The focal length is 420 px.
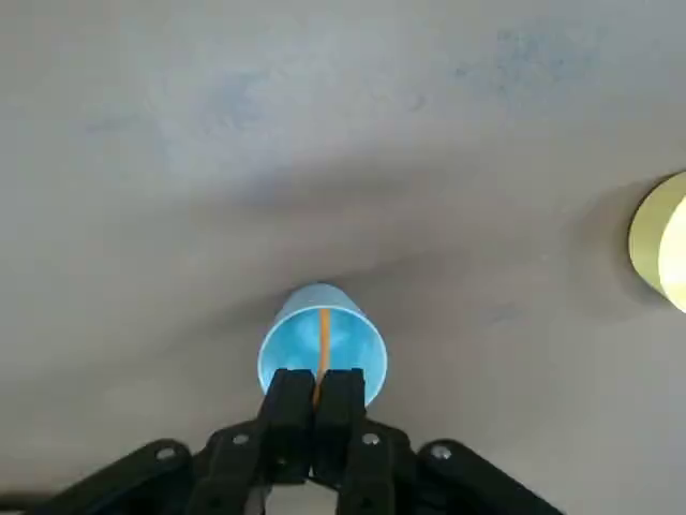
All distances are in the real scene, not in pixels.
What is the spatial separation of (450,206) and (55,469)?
1.252 feet

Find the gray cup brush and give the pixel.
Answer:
[323,341]

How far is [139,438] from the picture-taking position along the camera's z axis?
337 millimetres

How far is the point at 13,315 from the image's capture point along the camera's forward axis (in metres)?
0.298

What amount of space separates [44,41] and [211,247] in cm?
16.0

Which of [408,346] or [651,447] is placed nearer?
[408,346]

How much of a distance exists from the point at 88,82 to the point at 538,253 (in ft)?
1.121

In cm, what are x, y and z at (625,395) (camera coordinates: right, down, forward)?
(25.6, 12.2, 37.7)

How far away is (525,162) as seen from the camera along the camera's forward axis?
307 millimetres

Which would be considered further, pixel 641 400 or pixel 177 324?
pixel 641 400

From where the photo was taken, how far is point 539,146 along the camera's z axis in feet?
0.999

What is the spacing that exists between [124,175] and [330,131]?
14.3 cm

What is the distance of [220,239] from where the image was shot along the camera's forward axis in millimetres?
299

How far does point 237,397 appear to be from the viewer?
1.100 ft

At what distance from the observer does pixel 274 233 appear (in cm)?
30.2

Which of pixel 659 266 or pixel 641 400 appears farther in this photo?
pixel 641 400

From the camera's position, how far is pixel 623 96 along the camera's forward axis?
30.1 cm

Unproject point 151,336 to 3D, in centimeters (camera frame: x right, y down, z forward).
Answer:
(-14.8, 5.6, 31.3)
